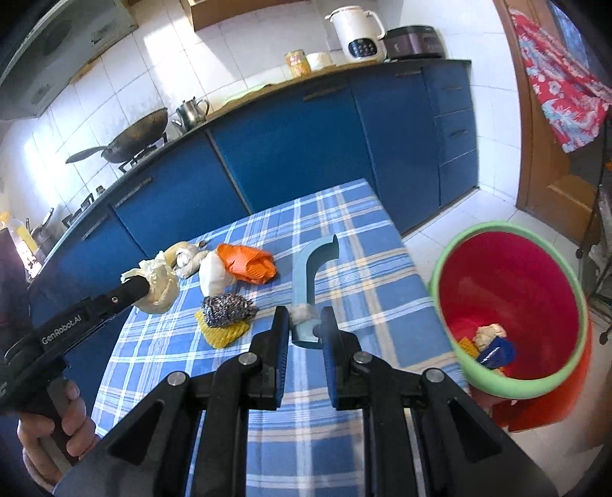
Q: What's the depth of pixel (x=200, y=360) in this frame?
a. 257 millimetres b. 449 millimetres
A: a
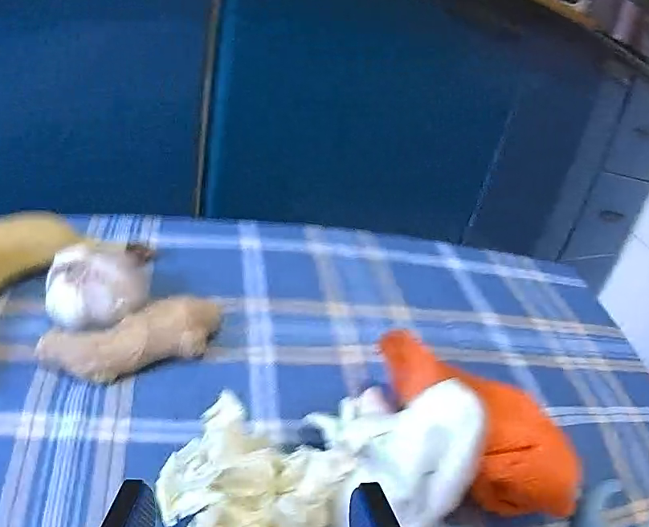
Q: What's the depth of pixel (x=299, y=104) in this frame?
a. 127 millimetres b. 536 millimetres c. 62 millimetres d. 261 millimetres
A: b
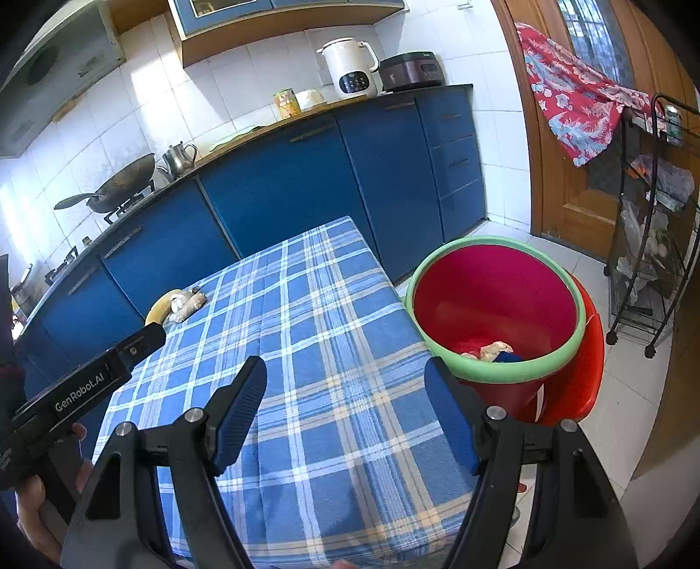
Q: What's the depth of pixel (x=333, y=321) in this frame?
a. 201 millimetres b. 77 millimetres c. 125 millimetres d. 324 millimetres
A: d
